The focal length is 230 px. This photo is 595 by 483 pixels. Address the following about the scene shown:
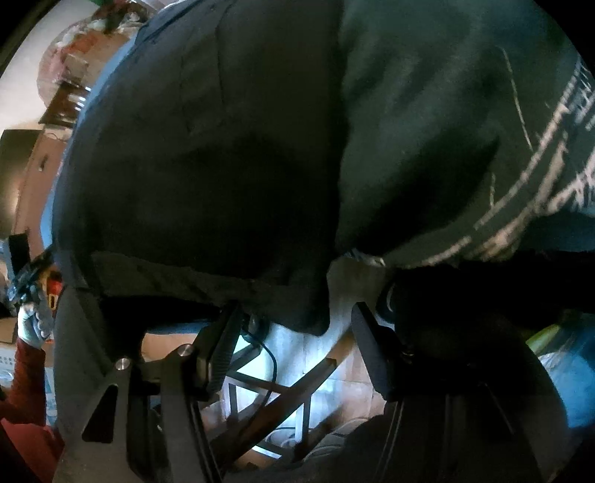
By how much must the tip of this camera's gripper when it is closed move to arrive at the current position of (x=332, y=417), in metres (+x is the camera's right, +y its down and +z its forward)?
(0.154, 0.691, 0.650)

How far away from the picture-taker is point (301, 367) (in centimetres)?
82.6

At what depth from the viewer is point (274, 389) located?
0.570m

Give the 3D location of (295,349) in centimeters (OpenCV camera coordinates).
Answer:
(-0.5, 39.9, 84.0)

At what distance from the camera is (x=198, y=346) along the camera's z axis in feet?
0.265

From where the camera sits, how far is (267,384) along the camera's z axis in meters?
0.588

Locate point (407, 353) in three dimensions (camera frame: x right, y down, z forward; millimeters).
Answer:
(44, 42, 76)

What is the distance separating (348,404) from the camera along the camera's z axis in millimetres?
753

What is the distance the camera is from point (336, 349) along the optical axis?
0.777 meters

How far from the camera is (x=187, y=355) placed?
0.074 metres

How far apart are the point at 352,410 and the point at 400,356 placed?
934 mm

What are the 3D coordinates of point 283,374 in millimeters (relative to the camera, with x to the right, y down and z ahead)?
(-52, 528, 857)

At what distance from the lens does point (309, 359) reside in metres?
0.814

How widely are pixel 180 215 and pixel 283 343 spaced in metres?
0.848

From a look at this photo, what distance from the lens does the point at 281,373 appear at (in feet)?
2.822

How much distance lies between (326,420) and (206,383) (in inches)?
40.29

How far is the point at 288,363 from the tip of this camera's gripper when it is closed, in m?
0.841

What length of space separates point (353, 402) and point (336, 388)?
102 millimetres

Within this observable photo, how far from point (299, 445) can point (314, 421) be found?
0.139 meters

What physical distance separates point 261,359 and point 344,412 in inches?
16.95
